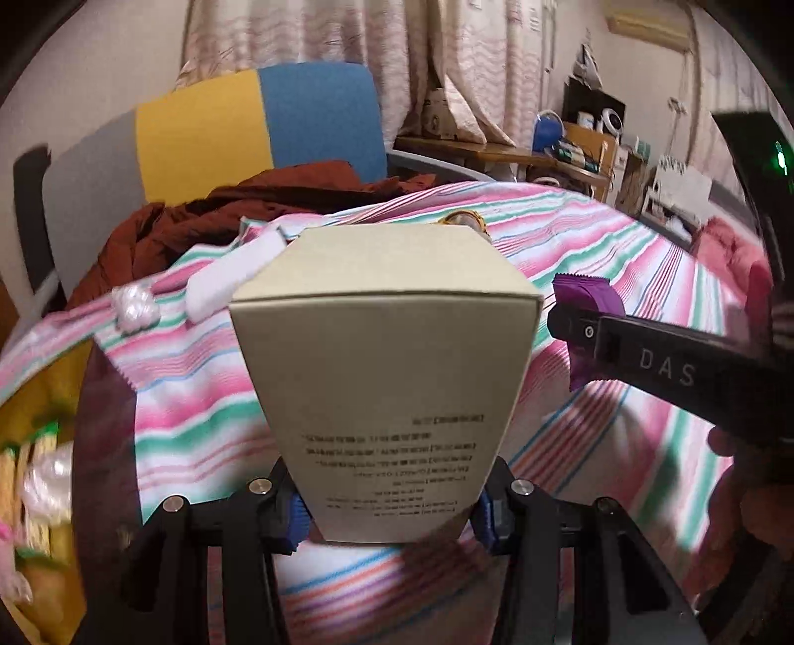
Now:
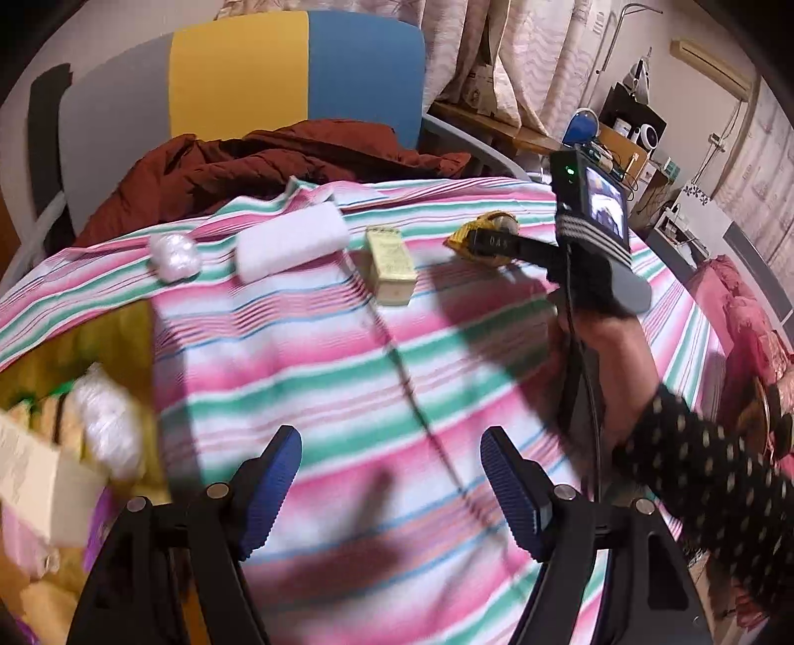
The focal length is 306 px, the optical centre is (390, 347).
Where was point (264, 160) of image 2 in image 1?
[226, 213]
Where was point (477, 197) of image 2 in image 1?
[441, 207]
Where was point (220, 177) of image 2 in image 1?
[187, 236]
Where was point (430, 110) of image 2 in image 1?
[395, 146]
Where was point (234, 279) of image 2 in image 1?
[187, 322]
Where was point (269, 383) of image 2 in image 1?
[206, 416]
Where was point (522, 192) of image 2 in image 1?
[490, 194]
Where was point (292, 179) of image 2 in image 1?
[242, 220]
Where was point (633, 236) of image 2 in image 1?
[619, 215]
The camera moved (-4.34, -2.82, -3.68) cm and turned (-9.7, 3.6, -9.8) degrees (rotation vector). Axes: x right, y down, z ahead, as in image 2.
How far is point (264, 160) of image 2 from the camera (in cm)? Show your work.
Match in image 1: (226, 213)
Lens distortion: too large to triangulate
Estimated depth ~ 36.6 cm
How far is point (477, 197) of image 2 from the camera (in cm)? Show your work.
Match in image 1: (441, 207)
Lens distortion: too large to triangulate
Estimated depth ~ 40.4 cm
